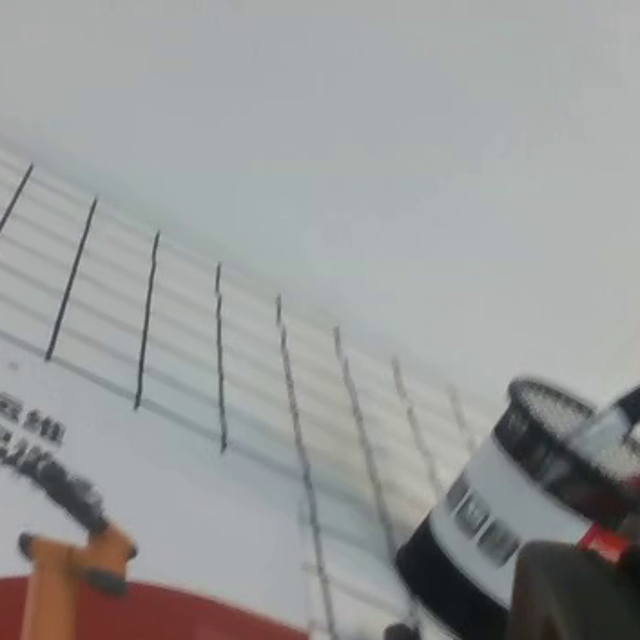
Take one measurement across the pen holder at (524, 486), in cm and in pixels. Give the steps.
Actual size ≈ 9.9 cm
Edges: (459, 636), (581, 456)
Size in pixels = √((581 - 459)² + (636 - 456)²) = 217 px
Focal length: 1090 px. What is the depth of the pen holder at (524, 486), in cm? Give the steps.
Depth = focal length · actual size / size in pixels = 1090 · 9.9 / 217 = 49.7 cm
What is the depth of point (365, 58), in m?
0.714
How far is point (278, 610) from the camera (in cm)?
43.3
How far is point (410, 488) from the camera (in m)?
0.611
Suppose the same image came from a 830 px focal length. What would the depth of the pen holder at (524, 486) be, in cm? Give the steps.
Depth = focal length · actual size / size in pixels = 830 · 9.9 / 217 = 37.9 cm
